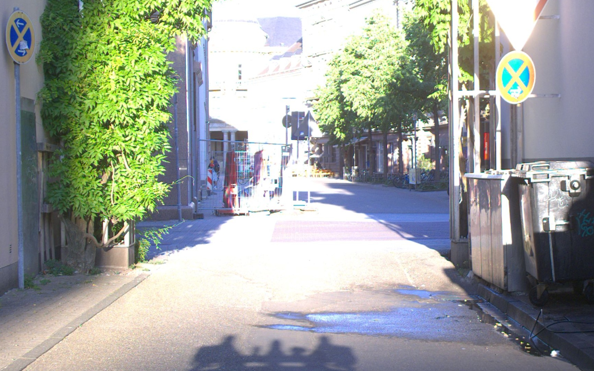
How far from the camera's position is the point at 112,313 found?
11.5 m

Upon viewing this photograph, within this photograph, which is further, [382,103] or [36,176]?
[382,103]

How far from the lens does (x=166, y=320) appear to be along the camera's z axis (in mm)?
11040

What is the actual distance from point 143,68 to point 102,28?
2.80 ft

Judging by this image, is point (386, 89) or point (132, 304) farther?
point (386, 89)

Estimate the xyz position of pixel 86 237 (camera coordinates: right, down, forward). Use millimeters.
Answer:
(-2679, 656, 15106)

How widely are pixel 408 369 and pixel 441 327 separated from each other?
7.55 ft

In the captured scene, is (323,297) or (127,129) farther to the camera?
(127,129)

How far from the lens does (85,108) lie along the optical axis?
15.1 meters

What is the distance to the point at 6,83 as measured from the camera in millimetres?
12712

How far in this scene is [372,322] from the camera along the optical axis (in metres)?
11.4

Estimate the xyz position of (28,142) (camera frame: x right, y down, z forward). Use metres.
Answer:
(-3.01, -0.48, 13.30)

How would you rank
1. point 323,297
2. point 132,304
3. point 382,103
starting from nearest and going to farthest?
point 132,304
point 323,297
point 382,103

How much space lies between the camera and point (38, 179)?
47.2 ft

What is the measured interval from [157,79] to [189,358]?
7079mm

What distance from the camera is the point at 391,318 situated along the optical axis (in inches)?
455

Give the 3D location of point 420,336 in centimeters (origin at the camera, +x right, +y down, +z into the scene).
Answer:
(112, 136, 1074)

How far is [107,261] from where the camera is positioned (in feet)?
51.5

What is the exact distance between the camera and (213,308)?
12103 mm

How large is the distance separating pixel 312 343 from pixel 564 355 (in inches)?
81.8

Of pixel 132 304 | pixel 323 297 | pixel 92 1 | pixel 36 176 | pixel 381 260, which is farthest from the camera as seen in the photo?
pixel 381 260

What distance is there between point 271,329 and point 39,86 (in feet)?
17.5

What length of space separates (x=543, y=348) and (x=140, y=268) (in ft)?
23.6
